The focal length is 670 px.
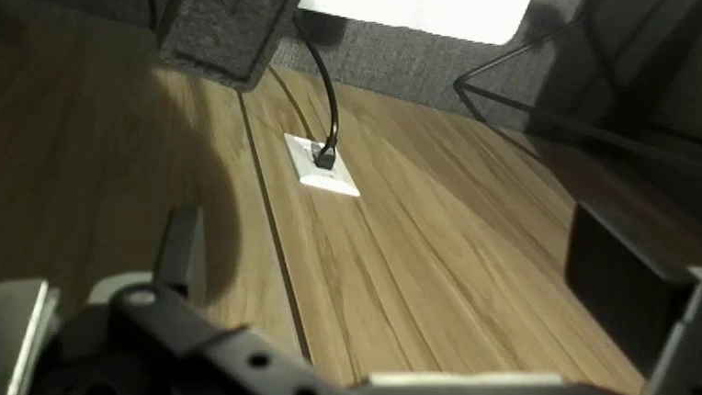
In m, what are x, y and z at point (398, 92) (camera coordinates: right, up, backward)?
(0.093, 0.211, -1.360)

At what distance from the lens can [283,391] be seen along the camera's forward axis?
0.282 ft

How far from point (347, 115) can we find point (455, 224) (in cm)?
32.3

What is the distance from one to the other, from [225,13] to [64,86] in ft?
2.062

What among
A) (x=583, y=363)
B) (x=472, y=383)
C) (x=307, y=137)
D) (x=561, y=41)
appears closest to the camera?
(x=472, y=383)

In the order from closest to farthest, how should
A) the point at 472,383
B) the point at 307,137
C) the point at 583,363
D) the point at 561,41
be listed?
the point at 472,383 → the point at 583,363 → the point at 307,137 → the point at 561,41

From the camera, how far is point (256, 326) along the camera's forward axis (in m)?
0.559

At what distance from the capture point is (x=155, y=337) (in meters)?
0.102

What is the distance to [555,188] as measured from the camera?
1177 millimetres

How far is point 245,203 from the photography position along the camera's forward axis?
2.418 ft

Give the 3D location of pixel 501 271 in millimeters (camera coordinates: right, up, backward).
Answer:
(173, -86, -824)

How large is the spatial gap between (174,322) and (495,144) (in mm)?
1224

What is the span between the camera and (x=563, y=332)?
751 millimetres

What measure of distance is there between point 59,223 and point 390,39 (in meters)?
0.856

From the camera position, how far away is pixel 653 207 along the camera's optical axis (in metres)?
1.295

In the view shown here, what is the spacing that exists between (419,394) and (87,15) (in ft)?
3.884

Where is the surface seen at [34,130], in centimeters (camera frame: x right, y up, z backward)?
(-35.3, 7.4, -71.6)

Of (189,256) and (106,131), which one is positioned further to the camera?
(106,131)

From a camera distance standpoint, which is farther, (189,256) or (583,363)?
(583,363)

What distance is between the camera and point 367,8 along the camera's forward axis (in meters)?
0.328

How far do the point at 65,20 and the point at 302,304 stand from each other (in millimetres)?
736

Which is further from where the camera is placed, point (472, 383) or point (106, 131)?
point (106, 131)

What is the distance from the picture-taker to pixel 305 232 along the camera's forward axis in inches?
28.64
